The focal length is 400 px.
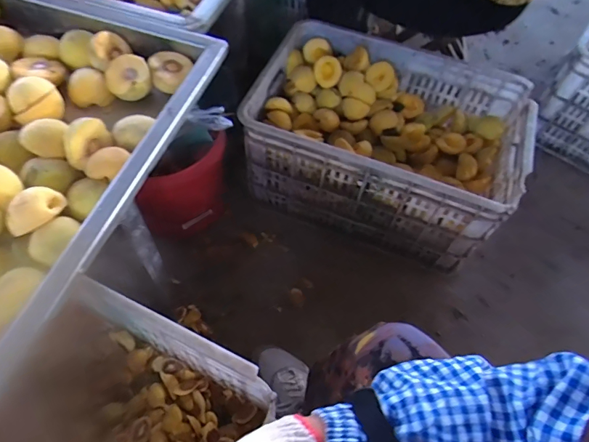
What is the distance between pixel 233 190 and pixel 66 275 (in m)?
0.52

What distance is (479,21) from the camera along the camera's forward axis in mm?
1009

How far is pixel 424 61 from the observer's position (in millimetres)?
871

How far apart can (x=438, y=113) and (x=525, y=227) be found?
50.6 centimetres

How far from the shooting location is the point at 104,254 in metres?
0.63

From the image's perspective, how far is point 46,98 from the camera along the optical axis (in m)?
0.51

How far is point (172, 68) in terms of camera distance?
55.1 cm

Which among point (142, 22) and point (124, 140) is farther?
point (142, 22)

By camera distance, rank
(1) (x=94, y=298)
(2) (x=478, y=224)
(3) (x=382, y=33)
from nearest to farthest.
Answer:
(1) (x=94, y=298), (2) (x=478, y=224), (3) (x=382, y=33)

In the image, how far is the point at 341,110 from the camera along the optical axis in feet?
2.87

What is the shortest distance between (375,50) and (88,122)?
0.69 m

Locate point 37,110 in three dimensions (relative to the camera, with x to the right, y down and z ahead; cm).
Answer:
(-32.1, -13.7, 50.4)

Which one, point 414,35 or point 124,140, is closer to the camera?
point 124,140

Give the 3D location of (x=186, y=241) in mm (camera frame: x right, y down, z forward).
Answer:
(-228, 44, 851)

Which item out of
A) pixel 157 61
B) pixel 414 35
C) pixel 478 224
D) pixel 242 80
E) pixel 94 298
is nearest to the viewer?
pixel 157 61

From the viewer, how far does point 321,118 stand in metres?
0.86

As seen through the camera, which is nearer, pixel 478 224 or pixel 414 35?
pixel 478 224

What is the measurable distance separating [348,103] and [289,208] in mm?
264

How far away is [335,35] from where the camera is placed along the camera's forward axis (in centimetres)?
90.1

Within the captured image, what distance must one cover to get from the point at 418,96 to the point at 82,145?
30.17 inches

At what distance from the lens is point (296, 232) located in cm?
93.9

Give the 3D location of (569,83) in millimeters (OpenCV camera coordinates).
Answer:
(771, -383, 1131)

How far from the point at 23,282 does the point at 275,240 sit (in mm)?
582
